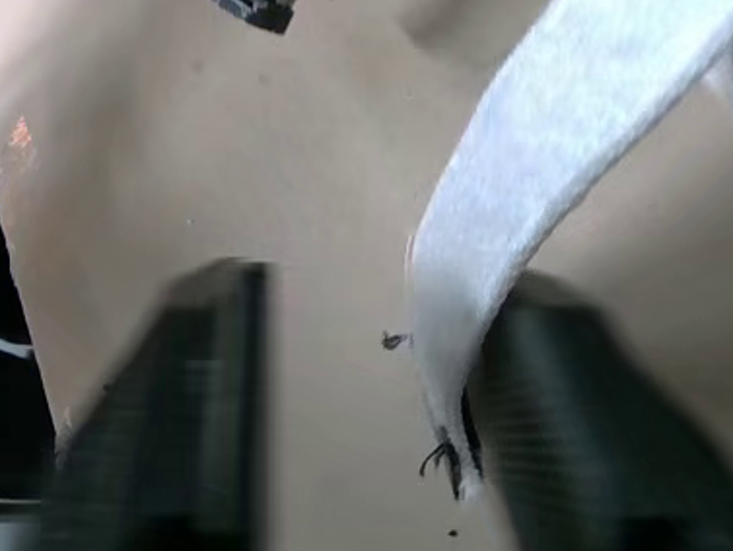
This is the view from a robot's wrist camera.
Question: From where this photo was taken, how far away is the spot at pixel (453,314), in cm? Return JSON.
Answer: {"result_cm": 8.2}

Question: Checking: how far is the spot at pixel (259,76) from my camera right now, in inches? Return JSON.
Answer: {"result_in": 6.6}

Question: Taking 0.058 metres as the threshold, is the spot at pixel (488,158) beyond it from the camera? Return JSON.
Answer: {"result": true}

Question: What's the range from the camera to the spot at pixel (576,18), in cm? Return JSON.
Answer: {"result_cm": 6.6}

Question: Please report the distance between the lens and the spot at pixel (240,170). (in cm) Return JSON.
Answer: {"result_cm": 16.3}

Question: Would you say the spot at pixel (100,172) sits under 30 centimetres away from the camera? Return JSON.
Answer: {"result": true}

